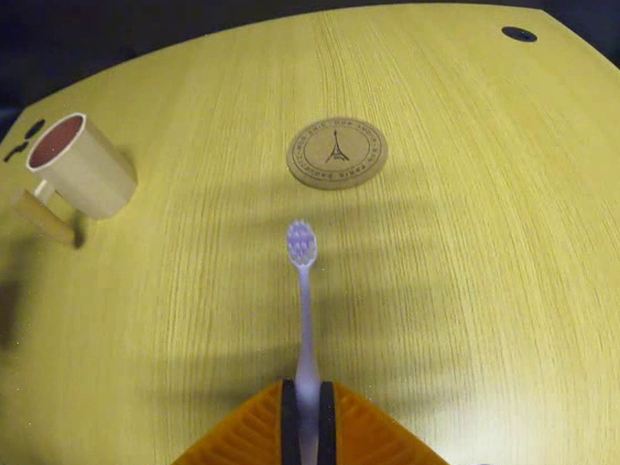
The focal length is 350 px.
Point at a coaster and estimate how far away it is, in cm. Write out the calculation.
Position in the image: (337, 152)
Opposite edges: (287, 164), (385, 142)
Apparent span = √((385 − 287)² + (164 − 142)²) = 100 px
Physical span ≈ 9.2 cm
Depth = focal length × physical span ÷ apparent span = 350 × 9.2 ÷ 100 = 32.2 cm
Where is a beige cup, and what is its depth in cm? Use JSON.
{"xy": [82, 168], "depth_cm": 27.7}
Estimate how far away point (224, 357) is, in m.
0.237
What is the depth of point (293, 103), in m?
0.366
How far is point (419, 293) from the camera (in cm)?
23.1
